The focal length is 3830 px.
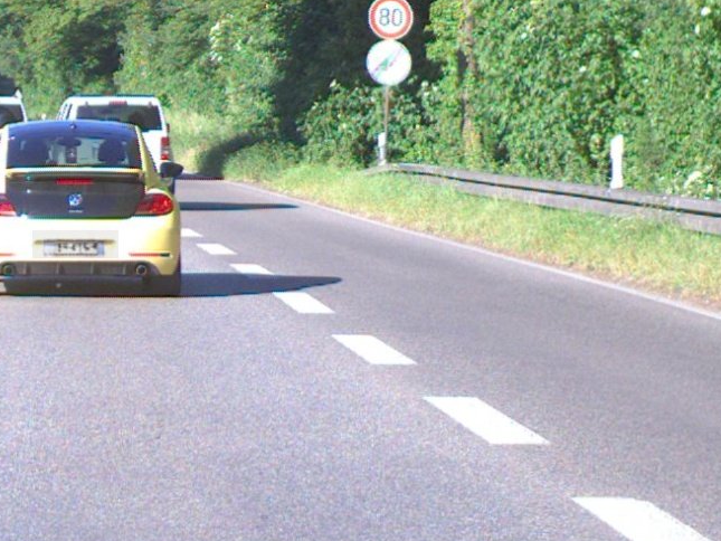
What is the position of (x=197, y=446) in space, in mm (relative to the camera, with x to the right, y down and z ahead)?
(-787, 841, 18452)

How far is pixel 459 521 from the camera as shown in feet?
49.0

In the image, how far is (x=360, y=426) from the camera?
19600mm

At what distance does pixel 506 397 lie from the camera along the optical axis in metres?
21.6

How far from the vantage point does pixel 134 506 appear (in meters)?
15.4

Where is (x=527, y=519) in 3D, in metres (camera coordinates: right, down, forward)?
(0.65, 0.97, 15.11)

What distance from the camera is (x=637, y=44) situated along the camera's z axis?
2183 inches

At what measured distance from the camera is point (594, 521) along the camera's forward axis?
1501cm

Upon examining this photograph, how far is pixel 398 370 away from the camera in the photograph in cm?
2419

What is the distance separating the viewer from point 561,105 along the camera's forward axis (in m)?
56.5

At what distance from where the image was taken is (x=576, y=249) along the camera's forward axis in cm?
4098

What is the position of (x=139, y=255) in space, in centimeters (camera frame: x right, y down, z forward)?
(-176, -12, 3054)

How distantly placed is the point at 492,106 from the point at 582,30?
1678 centimetres
